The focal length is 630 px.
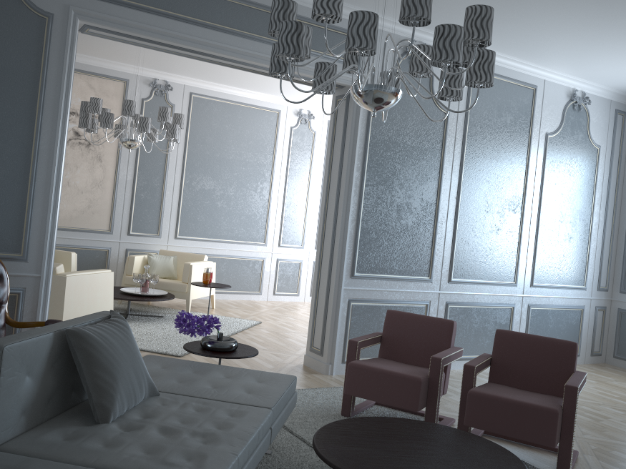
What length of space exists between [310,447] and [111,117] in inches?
147

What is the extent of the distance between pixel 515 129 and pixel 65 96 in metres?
3.82

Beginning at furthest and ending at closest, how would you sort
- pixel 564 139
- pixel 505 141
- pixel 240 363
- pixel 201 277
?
pixel 201 277
pixel 564 139
pixel 505 141
pixel 240 363

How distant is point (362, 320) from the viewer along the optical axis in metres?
4.94

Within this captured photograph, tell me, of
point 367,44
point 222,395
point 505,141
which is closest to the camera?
point 367,44

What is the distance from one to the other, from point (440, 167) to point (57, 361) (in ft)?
12.2

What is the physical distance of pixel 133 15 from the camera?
12.7 ft

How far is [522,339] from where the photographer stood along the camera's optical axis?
3.67 metres

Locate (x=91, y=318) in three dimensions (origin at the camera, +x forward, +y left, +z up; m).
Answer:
(2.47, 0.86, -0.33)

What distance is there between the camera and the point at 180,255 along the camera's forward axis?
742 centimetres

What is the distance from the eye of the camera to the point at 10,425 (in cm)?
199

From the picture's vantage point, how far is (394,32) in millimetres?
4899

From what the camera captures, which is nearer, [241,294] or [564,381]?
[564,381]

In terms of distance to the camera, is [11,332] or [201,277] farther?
[201,277]

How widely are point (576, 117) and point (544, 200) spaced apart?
90 cm

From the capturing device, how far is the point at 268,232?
337 inches

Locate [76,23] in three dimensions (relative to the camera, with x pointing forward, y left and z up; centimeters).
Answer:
(371, 140, 125)

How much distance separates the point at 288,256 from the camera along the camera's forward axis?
8.75 meters

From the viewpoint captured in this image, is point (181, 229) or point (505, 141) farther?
point (181, 229)

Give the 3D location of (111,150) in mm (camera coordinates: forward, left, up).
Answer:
(7402, 2362, 988)

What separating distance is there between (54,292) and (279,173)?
169 inches

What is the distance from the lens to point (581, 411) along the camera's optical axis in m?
4.55

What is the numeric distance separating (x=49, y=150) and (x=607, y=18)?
3.77 m
